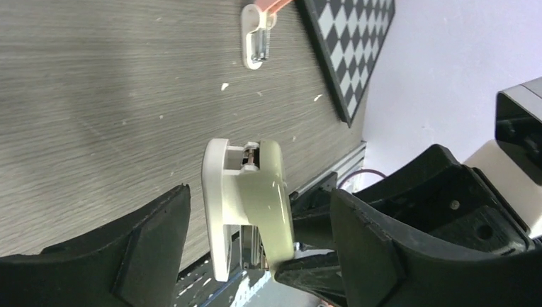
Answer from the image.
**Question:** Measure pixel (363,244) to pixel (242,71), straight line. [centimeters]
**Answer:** 27.4 cm.

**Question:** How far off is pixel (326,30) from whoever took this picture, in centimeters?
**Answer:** 43.4 cm.

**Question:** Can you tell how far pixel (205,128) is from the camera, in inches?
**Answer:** 12.1 in.

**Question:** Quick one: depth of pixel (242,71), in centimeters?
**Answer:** 33.6 cm.

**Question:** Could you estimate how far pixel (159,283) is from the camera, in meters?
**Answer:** 0.101 m.

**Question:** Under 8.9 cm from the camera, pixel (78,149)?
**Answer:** No.

